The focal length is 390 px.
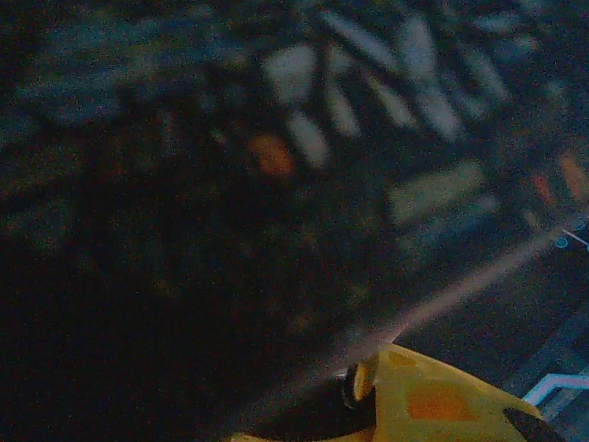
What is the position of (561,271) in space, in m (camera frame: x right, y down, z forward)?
(0.427, 0.081, 0.620)

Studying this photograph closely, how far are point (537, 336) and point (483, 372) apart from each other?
4.11 inches

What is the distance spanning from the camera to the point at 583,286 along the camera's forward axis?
23.63 inches

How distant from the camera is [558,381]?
594mm

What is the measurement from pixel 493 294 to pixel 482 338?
7.7cm

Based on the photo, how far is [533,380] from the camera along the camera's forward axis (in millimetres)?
612

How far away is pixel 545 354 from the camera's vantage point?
610 mm

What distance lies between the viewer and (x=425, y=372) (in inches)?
2.87

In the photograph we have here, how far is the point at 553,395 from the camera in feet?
1.948

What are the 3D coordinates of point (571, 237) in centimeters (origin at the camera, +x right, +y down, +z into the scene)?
(44.4, 2.7, 62.2)

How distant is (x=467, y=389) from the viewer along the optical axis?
67mm

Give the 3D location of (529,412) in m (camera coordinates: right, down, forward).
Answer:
(0.037, 0.030, 0.061)

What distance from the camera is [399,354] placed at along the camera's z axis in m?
0.080

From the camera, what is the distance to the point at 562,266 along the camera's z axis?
621mm
